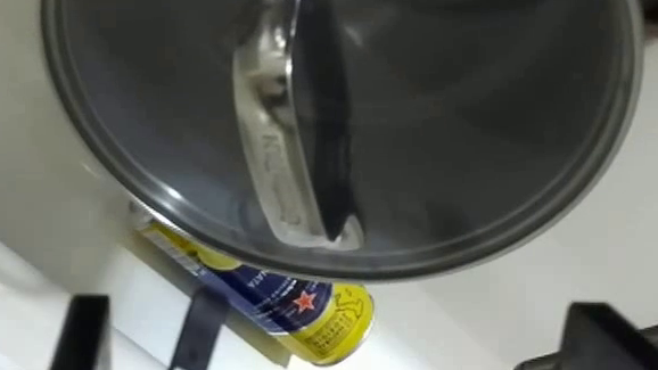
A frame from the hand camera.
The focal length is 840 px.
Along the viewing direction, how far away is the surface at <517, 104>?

0.263 meters.

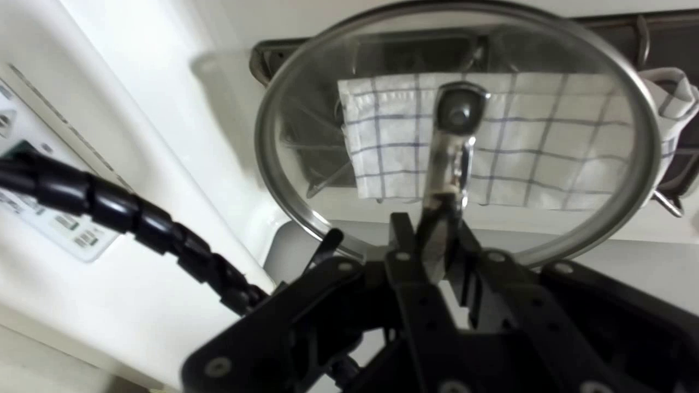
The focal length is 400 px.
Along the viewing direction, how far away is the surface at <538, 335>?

0.085 meters.

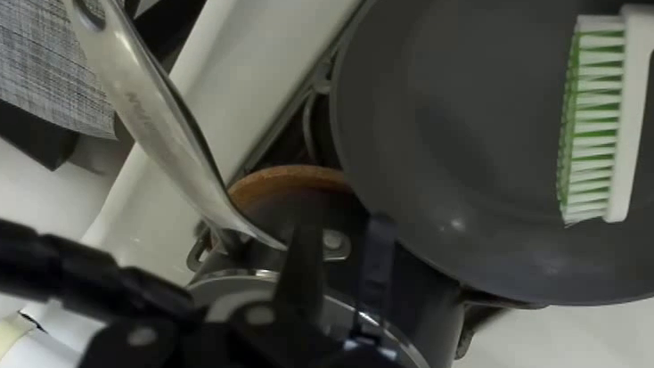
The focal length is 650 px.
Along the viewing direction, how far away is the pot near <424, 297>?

0.366 meters.

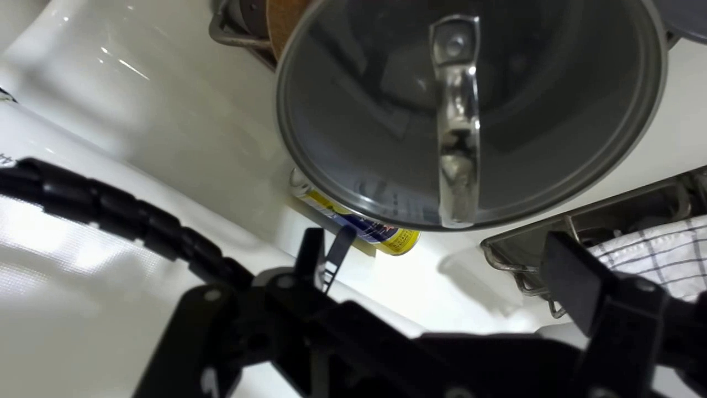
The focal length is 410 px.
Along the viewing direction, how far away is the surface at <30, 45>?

0.267 meters.

